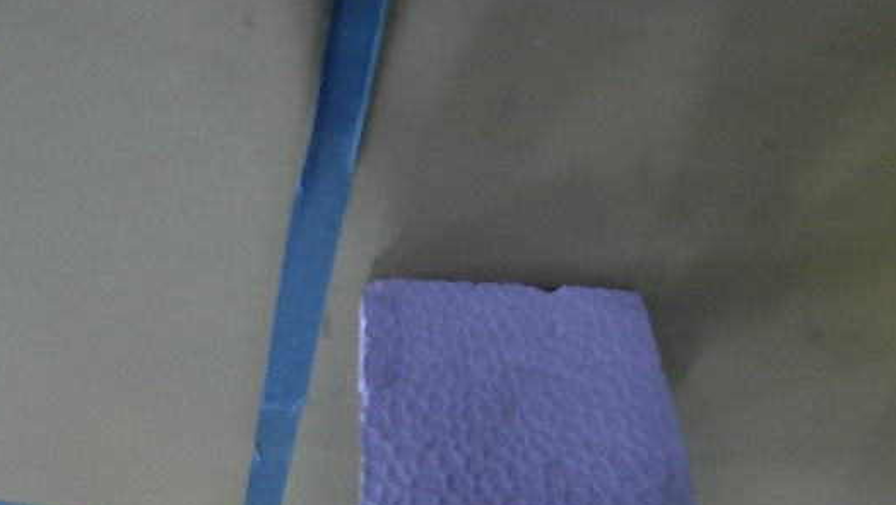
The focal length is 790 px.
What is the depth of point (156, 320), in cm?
17.2
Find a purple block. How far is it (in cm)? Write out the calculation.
Location: (520, 406)
Opposite edges: (363, 402), (672, 409)
Span in pixels = √((672 − 363)² + (409 − 402)²) = 309 px
Actual span ≈ 5.7 cm
Depth = focal length × actual span ÷ span in pixels = 790 × 5.7 ÷ 309 = 14.6 cm
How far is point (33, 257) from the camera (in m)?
0.160
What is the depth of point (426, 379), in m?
0.145
